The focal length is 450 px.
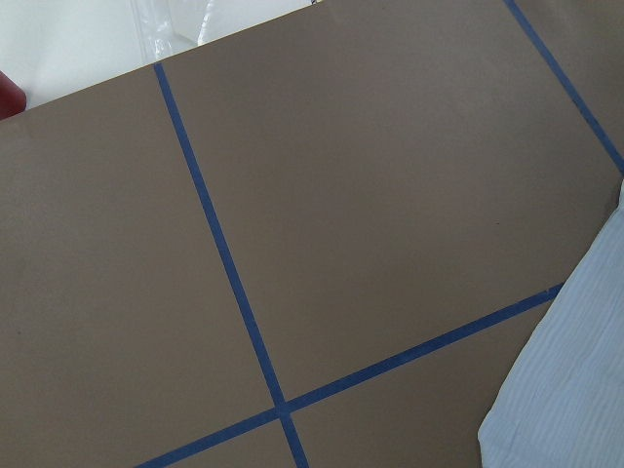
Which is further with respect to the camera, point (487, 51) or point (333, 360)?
point (487, 51)

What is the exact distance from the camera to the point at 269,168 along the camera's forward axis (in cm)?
47.2

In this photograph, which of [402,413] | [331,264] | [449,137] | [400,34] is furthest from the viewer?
[400,34]

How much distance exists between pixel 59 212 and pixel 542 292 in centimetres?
48.4

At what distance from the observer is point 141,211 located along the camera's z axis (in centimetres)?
46.5

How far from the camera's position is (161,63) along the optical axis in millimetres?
516

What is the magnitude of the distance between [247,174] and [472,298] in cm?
25.4

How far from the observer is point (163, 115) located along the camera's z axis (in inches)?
19.54

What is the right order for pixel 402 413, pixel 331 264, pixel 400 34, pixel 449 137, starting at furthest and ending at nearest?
pixel 400 34, pixel 449 137, pixel 331 264, pixel 402 413

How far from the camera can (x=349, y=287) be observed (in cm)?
43.2

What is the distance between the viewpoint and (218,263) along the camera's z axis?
1.459 feet

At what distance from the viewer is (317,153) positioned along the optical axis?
474mm

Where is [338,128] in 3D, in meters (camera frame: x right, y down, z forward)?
(0.028, -0.115, 0.482)

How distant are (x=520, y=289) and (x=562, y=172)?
0.430ft

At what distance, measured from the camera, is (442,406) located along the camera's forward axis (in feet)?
1.31

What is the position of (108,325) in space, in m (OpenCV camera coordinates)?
(-0.194, 0.084, 0.432)

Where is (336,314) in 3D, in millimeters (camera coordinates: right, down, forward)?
(23, 73, 425)

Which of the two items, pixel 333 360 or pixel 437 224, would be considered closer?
pixel 333 360

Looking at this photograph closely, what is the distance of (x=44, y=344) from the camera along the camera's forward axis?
43.0cm

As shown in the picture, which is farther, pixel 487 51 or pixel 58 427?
pixel 487 51

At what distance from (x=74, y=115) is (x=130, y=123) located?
6.6cm

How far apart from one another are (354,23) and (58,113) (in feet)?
1.14

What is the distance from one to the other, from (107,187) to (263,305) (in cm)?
20.9
